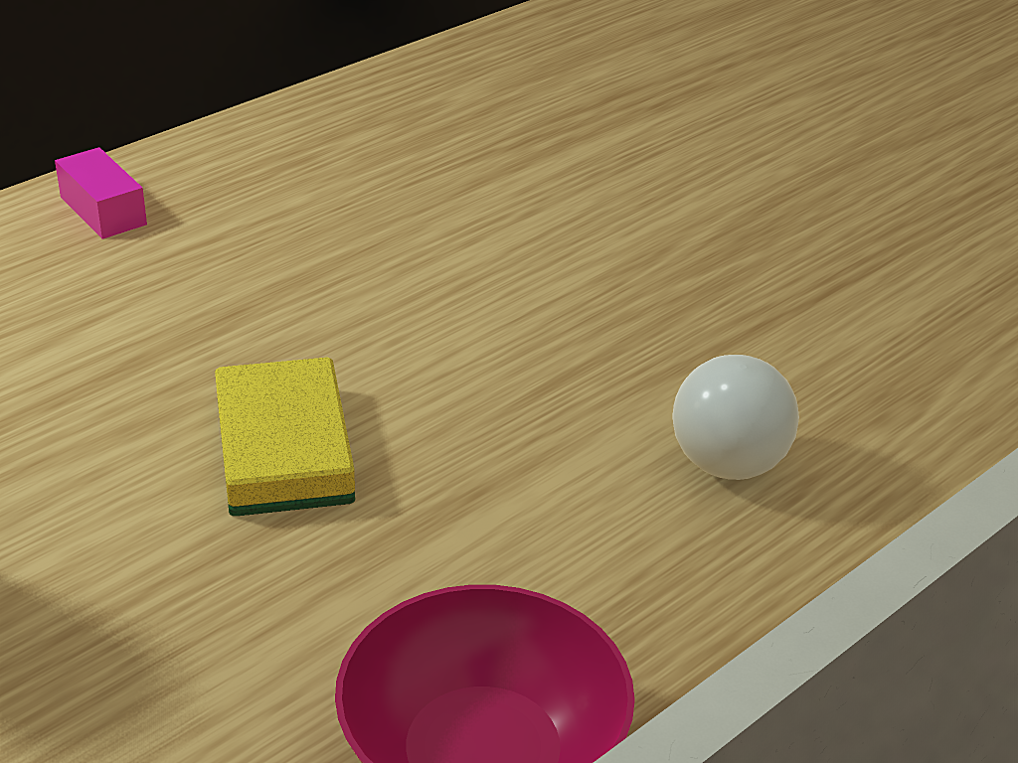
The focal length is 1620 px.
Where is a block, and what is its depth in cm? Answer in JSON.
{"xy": [100, 193], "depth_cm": 103.5}
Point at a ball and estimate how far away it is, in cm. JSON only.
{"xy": [736, 416], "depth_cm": 83.2}
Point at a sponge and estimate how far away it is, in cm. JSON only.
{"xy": [283, 437], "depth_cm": 85.3}
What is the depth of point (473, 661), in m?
0.748
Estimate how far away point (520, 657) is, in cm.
74.7
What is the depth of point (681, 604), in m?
0.798
